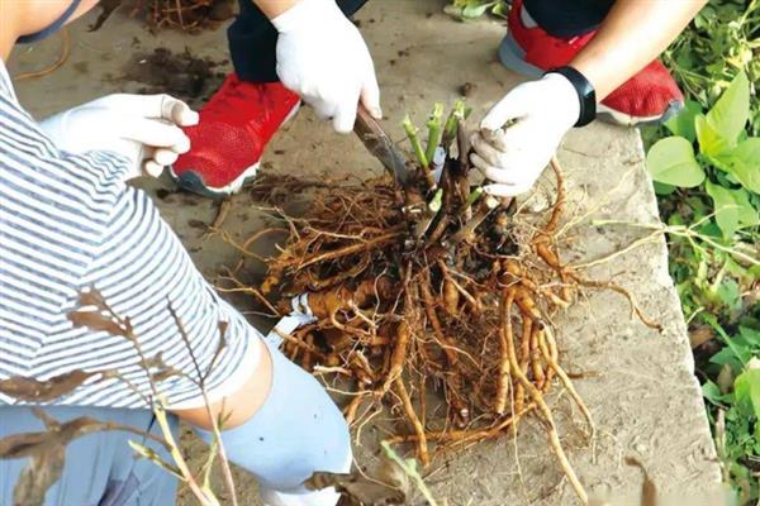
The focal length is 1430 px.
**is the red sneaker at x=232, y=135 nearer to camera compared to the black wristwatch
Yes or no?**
no

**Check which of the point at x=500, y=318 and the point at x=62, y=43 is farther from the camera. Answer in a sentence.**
I'd go with the point at x=62, y=43.

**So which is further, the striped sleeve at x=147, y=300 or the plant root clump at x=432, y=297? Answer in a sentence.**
The plant root clump is farther.

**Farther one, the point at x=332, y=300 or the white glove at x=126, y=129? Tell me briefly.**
Looks like the point at x=332, y=300.

